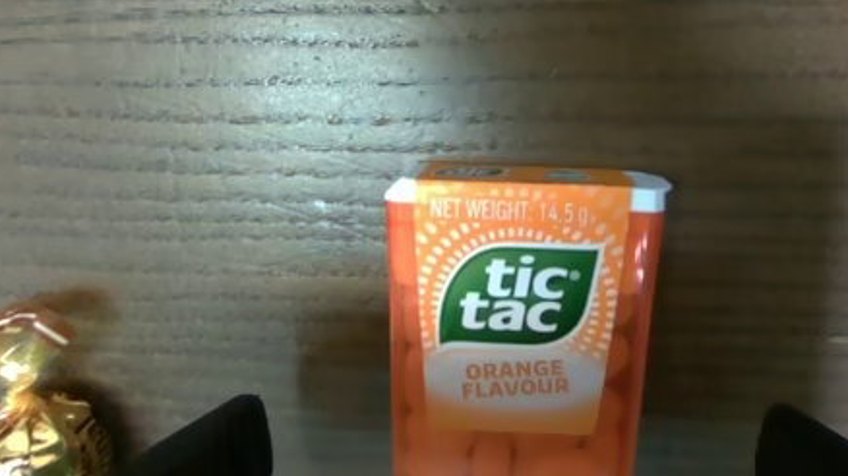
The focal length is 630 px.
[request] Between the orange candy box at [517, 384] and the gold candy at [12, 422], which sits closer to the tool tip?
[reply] the orange candy box
